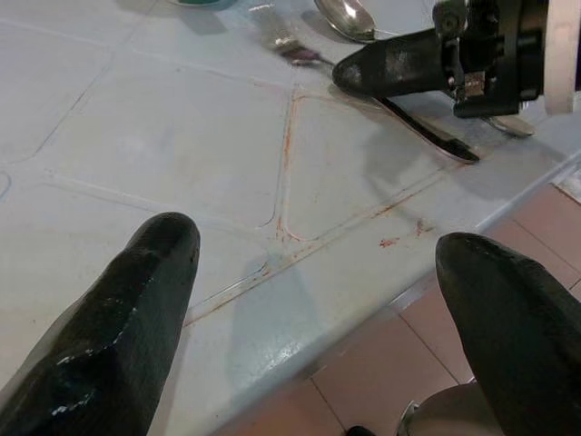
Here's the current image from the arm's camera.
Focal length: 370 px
In the comparison between the surface at (439, 241) and the surface at (261, 251), the closer to the camera is the surface at (439, 241).
In the comparison between the surface at (225, 133) and the surface at (212, 65), the closer to the camera is the surface at (225, 133).
In the comparison between the surface at (375, 163) and the surface at (316, 97), the closer to the camera is the surface at (375, 163).
By my estimate, the surface at (412, 136) is 20.0 cm from the camera.
